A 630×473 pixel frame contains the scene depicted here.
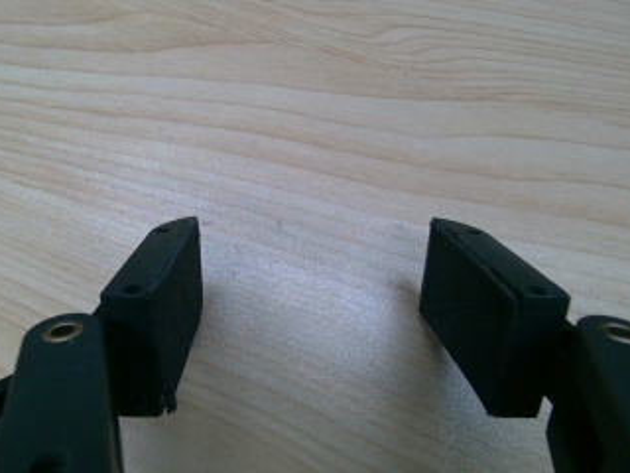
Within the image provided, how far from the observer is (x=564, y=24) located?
6.78 inches

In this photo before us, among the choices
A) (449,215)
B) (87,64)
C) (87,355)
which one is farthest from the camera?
(87,64)

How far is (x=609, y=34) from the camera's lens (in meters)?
0.171

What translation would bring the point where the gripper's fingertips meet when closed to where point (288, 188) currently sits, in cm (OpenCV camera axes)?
(-0.7, -2.0, 1.1)

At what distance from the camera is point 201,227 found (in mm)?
116

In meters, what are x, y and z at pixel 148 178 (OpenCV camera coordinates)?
(-0.049, -0.017, 0.122)

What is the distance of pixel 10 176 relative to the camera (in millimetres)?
119

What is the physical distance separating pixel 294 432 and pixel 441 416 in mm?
33

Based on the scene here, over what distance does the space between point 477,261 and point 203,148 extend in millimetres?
87

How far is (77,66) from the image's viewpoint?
14.3 centimetres

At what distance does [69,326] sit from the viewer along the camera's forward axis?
62mm

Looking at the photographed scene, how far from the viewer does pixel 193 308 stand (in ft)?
0.295

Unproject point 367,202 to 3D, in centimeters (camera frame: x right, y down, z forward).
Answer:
(1.5, -1.0, 12.4)

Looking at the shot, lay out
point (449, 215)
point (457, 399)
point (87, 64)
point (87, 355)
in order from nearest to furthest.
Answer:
point (87, 355), point (457, 399), point (449, 215), point (87, 64)

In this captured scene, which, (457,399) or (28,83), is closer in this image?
(457,399)

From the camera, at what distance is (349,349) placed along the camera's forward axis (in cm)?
10.2

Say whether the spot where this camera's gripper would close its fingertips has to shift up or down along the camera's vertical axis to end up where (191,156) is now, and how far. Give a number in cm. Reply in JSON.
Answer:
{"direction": "up", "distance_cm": 3.1}

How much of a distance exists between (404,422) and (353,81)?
4.25 inches

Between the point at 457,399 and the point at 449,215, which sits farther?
the point at 449,215

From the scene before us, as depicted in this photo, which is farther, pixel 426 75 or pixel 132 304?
pixel 426 75

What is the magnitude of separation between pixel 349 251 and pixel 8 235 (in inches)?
3.65

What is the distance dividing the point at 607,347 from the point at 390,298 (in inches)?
2.00

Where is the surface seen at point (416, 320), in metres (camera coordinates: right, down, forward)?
(0.025, 0.021, 0.107)

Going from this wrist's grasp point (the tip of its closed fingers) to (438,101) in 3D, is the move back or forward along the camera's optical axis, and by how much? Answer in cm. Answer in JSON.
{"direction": "forward", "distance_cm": 3.4}

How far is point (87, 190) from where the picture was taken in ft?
0.388

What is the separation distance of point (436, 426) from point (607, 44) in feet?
0.516

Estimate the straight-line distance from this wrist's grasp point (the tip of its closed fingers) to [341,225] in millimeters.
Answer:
14
